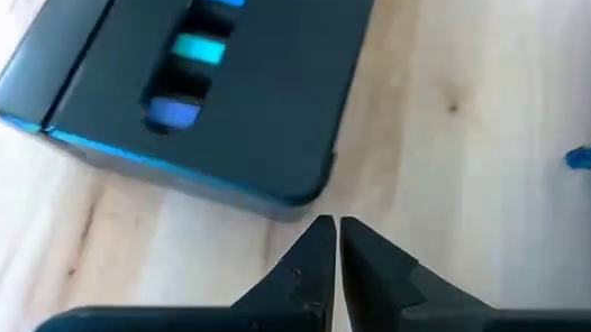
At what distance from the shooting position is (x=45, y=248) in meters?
0.121

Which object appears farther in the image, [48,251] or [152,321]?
[48,251]

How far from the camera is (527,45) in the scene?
157 millimetres

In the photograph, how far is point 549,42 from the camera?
0.158 meters

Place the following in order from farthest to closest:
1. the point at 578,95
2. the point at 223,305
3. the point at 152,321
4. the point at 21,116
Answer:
the point at 578,95
the point at 223,305
the point at 21,116
the point at 152,321

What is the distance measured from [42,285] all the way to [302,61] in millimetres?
110

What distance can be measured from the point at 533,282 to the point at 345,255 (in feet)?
0.284

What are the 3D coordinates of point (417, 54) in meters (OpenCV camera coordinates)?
(0.051, -0.047, 0.151)

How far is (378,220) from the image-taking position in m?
0.131

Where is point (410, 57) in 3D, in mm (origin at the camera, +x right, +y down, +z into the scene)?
(48, -45, 151)

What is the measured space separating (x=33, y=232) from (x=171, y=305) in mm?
53

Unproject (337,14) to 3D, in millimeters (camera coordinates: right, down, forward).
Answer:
(14, -50, 118)

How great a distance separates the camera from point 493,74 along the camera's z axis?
15.2cm

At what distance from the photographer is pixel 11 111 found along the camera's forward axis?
3.76 inches

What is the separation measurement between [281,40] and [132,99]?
0.046 m

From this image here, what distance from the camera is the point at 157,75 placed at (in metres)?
0.103

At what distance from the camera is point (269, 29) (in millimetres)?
112

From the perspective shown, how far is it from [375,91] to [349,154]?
0.096ft

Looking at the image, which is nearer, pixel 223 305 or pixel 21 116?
pixel 21 116

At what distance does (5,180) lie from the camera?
4.98 inches

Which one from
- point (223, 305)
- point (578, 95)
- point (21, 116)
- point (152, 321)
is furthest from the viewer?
point (578, 95)

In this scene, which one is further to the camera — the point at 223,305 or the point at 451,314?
the point at 223,305
